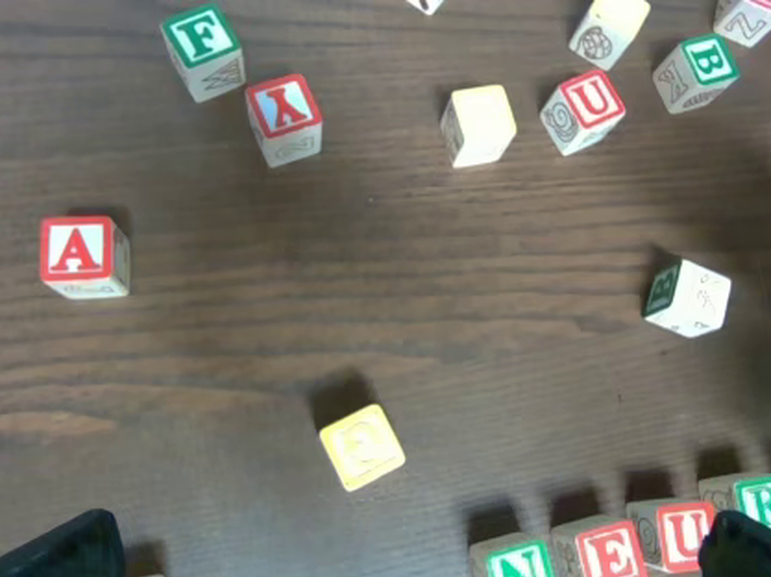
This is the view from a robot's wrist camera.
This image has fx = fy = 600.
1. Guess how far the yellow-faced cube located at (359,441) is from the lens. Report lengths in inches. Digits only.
10.6
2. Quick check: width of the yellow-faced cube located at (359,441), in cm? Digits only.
3.0
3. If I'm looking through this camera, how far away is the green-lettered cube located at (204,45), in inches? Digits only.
11.7
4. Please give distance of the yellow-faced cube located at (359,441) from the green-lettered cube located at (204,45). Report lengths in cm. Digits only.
20.9
